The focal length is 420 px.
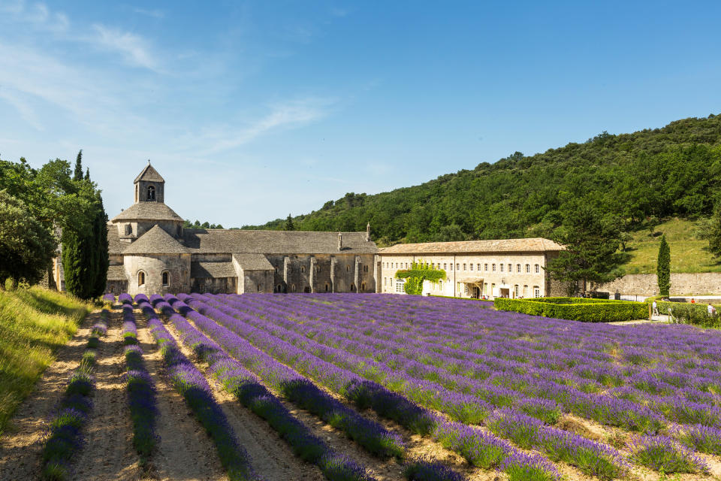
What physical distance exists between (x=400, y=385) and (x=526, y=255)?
2822cm

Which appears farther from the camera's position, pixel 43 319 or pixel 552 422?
pixel 43 319

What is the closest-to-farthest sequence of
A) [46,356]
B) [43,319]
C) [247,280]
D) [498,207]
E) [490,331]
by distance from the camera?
[46,356]
[43,319]
[490,331]
[247,280]
[498,207]

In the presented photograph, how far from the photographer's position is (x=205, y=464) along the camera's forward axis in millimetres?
6551

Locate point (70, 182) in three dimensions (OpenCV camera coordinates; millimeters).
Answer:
(-15406, -3089, 22406)

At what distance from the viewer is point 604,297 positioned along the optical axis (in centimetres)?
3428

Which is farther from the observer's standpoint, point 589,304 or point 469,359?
point 589,304

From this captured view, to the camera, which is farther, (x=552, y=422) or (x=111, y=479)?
(x=552, y=422)

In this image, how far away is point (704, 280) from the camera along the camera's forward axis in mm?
37594

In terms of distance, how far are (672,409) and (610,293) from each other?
3935 cm

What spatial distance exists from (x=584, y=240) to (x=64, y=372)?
107ft

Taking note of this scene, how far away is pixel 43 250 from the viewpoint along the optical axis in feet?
56.1

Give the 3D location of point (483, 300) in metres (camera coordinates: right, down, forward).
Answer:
(10.67, 5.19, 36.69)

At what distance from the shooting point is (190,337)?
16359mm

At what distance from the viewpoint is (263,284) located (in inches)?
1654

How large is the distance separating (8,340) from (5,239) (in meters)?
5.97

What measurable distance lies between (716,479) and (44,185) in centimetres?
2664

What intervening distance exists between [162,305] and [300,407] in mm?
20750

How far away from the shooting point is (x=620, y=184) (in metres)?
62.8

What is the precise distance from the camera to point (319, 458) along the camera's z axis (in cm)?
651

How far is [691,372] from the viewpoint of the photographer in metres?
11.4

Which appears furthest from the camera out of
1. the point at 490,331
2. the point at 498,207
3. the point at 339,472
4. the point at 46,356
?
the point at 498,207

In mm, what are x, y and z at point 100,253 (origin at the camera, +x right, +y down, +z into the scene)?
(-17837, 901, 28938)
